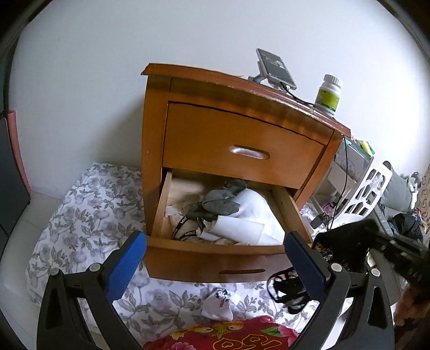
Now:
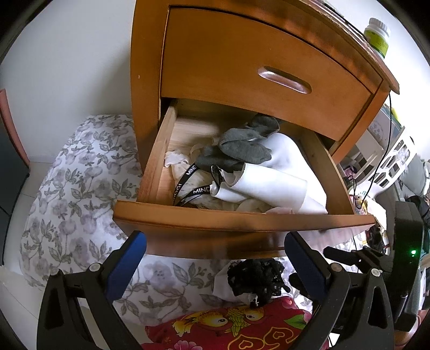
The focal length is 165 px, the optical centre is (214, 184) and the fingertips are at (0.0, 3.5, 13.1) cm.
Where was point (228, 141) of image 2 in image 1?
[208, 201]
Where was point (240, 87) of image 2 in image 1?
[217, 160]
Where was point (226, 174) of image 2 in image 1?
[207, 223]
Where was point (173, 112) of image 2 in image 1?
[170, 175]
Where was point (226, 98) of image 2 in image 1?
[208, 169]
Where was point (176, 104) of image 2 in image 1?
[172, 169]
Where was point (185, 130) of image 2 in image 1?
[179, 189]
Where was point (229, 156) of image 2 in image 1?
[208, 211]
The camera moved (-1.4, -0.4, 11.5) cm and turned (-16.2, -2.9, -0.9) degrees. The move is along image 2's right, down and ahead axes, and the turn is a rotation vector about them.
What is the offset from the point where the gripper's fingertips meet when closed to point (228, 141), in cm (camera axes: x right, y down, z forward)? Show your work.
Same point in image 1: (208, 201)
Lens distortion: small
Corrected for the turn = (208, 201) rotated by (16.2, 2.9, 0.9) degrees = (216, 154)
Disparity in y = 154 - 141 = 13 px
Pixels from centre = 154 - 184 = -30 px
Depth = (focal length × move down - pixels from centre × move ahead) / disparity = (165 × (-0.4) - (-30) × 11.5) / 13 = (-66 - (-345)) / 13 = 279 / 13 = 21.5 cm
Right of the camera ≈ 1.9 cm
Down from the camera ≈ -5.8 cm
Offset = (right, down, depth) - fingertips = (1.9, -5.8, 21.5) - (0.0, 3.5, 13.1) = (1.9, -9.3, 8.4) cm
If I closed now, would that point be between the fingertips? no
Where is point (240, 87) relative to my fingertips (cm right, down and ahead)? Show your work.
Same point in image 1: (217, 160)
Lens distortion: too large to triangulate
Estimated depth ≈ 21.6 cm
Right of the camera ≈ 4.0 cm
Down from the camera ≈ -14.8 cm
Offset = (right, down, depth) - fingertips = (4.0, -14.8, 21.6) - (0.0, 3.5, 13.1) = (4.0, -18.3, 8.5) cm
If I closed now, would that point be between the fingertips? no
